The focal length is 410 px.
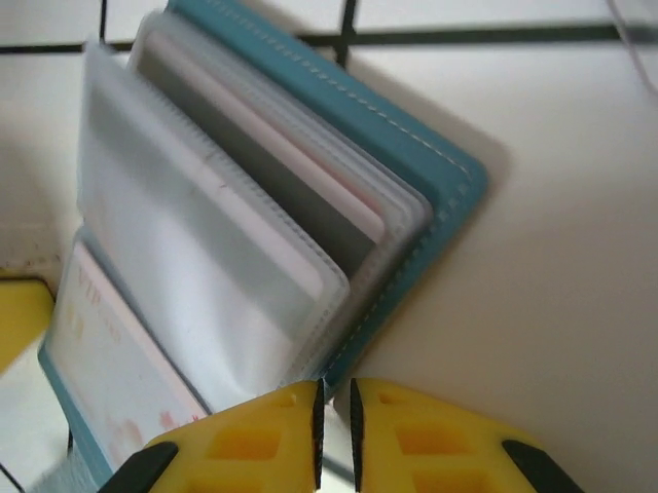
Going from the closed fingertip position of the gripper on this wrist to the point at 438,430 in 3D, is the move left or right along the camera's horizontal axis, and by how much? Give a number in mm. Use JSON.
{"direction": "right", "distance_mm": 17}

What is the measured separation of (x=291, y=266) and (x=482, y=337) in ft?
0.132

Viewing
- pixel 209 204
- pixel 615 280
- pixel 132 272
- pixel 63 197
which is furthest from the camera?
pixel 63 197

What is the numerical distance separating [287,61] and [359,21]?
0.72 inches

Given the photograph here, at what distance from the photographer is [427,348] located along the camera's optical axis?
86 mm

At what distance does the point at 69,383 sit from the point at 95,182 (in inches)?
3.05

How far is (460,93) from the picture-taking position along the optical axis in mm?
79

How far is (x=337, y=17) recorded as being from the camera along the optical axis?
0.303 ft

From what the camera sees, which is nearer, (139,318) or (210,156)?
(210,156)

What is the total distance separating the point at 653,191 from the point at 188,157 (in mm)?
90

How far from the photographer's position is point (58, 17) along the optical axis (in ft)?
0.507

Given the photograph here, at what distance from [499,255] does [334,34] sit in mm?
62

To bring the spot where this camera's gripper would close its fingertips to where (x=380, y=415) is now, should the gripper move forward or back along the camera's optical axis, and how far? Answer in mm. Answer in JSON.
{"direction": "back", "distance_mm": 22}

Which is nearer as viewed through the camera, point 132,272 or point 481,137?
point 481,137

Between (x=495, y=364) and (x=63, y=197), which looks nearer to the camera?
(x=495, y=364)

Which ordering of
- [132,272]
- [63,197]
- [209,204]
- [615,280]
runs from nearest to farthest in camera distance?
[615,280], [209,204], [132,272], [63,197]

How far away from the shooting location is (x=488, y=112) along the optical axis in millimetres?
77

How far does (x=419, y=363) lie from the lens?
0.087 metres

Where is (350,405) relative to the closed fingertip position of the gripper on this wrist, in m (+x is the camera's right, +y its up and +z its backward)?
(0.003, -0.001, -0.001)

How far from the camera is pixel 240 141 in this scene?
0.309ft

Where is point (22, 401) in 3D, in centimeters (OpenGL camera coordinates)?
(-14.3, -7.0, -18.8)

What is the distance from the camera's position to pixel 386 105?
3.36 inches

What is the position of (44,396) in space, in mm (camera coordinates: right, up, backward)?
(-124, -64, -176)

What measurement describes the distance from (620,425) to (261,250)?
72mm

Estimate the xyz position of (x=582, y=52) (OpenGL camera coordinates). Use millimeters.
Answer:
(43, 34, -69)

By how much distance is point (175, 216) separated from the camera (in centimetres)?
9.9

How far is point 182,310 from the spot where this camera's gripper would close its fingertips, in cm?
4.5
